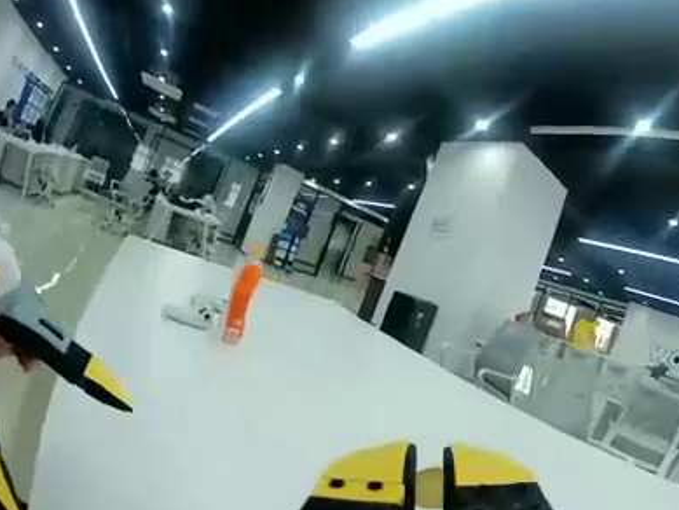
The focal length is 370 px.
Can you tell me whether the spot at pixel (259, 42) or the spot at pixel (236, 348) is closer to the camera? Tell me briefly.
The spot at pixel (236, 348), it seems.
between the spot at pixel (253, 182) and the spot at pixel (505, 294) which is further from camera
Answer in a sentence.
The farther one is the spot at pixel (253, 182).
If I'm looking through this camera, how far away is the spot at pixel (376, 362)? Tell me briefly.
Close to 1.13 m.
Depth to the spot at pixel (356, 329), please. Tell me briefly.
Estimated at 1.56 m.
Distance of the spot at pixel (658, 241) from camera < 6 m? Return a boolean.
true
